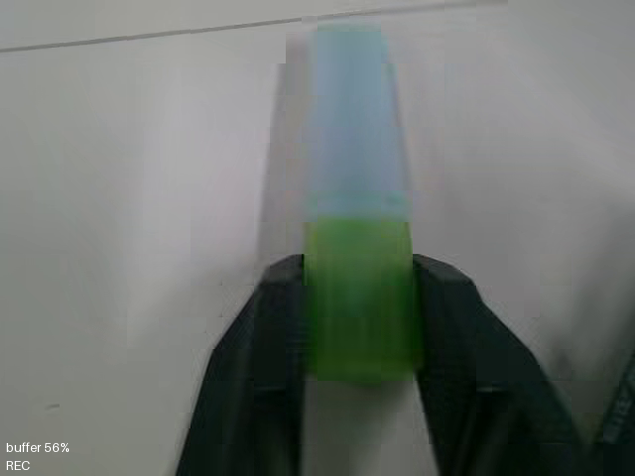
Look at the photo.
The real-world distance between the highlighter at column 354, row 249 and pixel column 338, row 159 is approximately 2.7 cm.
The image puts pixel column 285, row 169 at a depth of 12.7 cm.
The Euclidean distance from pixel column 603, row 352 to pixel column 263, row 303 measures 8.8 cm.
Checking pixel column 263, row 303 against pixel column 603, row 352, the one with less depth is pixel column 263, row 303.
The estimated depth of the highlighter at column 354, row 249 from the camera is 8.7 cm.
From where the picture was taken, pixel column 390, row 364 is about 7.9 cm away.
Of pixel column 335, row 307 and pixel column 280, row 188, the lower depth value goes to pixel column 335, row 307.
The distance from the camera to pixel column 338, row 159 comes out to 10.2 cm.
